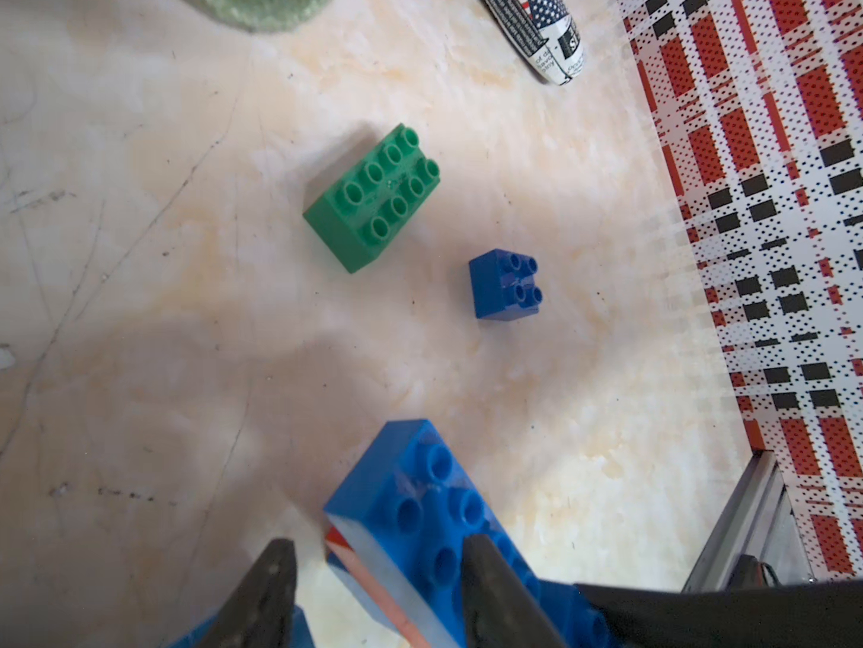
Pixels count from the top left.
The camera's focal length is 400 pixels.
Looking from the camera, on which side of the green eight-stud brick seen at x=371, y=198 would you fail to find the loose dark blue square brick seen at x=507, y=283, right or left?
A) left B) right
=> A) left
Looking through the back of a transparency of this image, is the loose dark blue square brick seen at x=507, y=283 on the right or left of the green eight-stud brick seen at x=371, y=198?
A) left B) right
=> A) left
